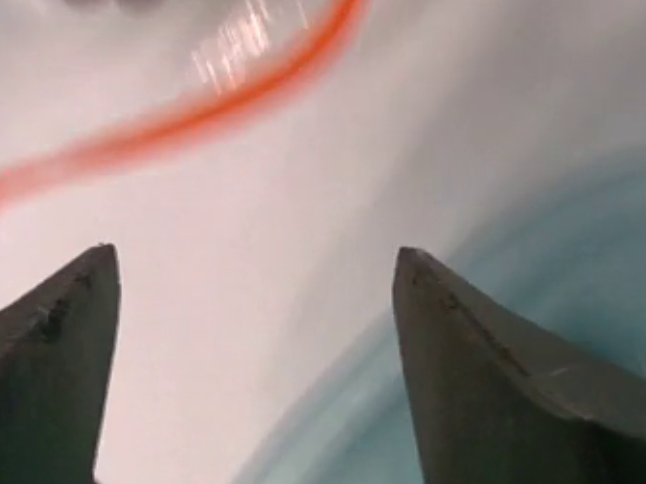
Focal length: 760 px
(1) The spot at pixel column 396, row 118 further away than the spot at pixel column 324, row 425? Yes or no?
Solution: no
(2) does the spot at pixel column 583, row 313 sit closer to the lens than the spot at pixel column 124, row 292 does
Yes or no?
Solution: yes
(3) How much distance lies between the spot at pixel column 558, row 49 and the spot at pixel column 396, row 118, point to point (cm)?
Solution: From the spot at pixel column 558, row 49 to the spot at pixel column 396, row 118 it is 6.0 cm.
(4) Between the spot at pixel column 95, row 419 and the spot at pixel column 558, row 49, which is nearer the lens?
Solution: Comparing the spot at pixel column 558, row 49 with the spot at pixel column 95, row 419, the nearer to the camera is the spot at pixel column 95, row 419.
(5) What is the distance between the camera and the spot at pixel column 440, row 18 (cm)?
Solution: The z-distance from the camera to the spot at pixel column 440, row 18 is 26.2 cm.
